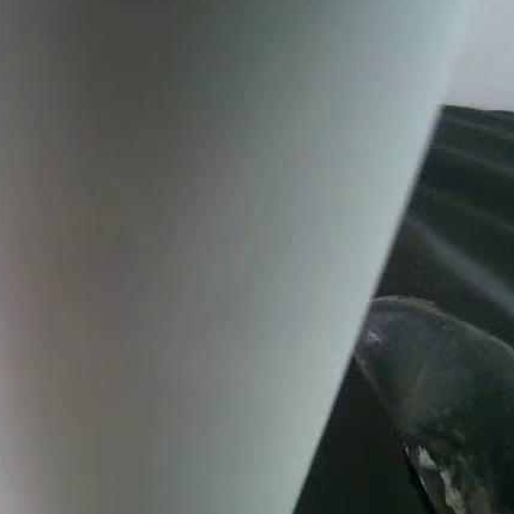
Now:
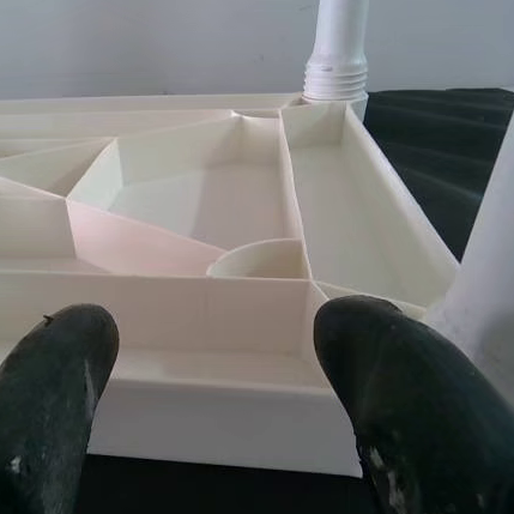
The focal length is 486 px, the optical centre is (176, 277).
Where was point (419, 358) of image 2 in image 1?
on the gripper
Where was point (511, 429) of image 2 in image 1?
on the gripper
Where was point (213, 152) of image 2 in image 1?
hidden
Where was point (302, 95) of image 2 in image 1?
hidden
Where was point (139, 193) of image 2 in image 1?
hidden
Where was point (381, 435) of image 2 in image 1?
on the gripper
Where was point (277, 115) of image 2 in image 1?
hidden
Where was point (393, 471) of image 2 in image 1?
on the gripper
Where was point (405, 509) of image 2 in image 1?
on the gripper
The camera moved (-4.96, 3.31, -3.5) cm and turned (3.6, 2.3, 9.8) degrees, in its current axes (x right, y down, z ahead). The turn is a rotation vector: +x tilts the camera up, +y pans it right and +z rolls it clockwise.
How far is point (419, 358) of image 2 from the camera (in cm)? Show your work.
In image 1: it moves with the camera, so can't triangulate
Depth ~ 6.9 cm
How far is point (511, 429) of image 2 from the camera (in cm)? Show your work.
In image 1: it moves with the camera, so can't triangulate
Depth ~ 5.7 cm
